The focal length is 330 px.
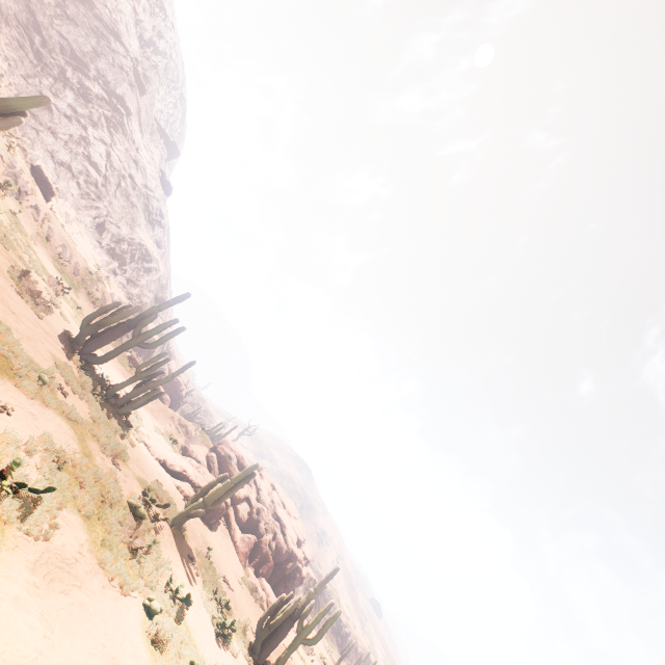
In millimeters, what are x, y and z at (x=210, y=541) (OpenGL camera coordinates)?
(-5973, -10242, -16266)

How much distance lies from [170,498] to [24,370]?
8.22 metres

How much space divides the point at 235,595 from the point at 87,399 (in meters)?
10.3

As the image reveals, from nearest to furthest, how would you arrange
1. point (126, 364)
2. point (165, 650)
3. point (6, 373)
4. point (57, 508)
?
point (57, 508), point (165, 650), point (6, 373), point (126, 364)

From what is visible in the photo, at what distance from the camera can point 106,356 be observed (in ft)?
50.8

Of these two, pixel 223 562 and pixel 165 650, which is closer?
pixel 165 650

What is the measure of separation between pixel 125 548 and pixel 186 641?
96.5 inches

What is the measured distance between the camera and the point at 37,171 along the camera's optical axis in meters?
23.6

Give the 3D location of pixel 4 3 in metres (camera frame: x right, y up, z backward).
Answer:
(-29.12, 29.21, -29.53)

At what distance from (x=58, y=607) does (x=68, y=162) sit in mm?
44005

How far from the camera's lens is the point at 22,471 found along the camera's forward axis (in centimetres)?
579

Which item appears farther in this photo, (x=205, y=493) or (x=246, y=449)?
(x=246, y=449)

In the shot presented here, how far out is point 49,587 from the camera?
469 cm

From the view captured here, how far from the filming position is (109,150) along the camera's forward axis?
40781 mm

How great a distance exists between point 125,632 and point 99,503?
2.98 m

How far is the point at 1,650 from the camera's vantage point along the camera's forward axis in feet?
11.4

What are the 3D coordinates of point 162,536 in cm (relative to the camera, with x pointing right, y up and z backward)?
(-529, -635, -1034)

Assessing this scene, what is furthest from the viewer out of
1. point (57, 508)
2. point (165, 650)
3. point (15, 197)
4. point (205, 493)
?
point (15, 197)

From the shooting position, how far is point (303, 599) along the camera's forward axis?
12.4 metres

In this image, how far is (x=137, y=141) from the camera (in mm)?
47875

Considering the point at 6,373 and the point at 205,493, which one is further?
the point at 205,493

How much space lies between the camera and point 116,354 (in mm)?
15719

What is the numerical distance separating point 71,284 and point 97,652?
25.9 metres
